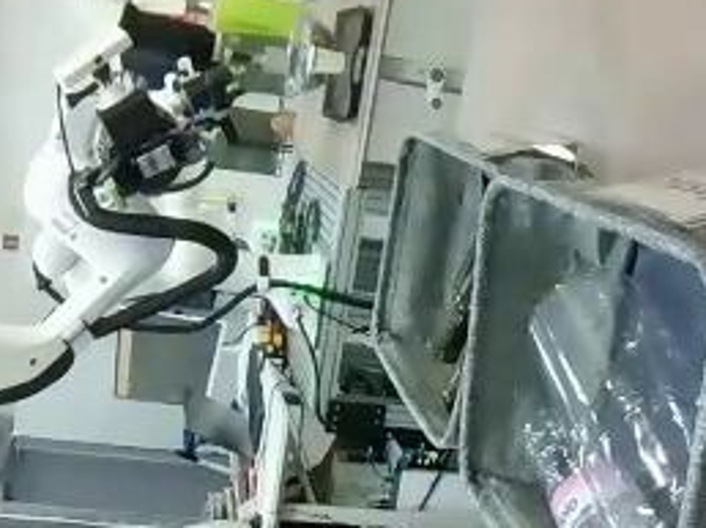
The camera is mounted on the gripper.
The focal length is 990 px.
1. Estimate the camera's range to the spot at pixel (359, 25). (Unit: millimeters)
Approx. 2285 mm
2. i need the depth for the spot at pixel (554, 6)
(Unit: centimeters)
Approx. 84.8 cm
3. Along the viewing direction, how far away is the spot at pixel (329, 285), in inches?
Approx. 90.3 in
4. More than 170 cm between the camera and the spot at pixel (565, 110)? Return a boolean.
False
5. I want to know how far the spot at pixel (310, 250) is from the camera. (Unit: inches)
Approx. 96.8 in
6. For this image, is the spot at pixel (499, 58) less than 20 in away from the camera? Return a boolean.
False
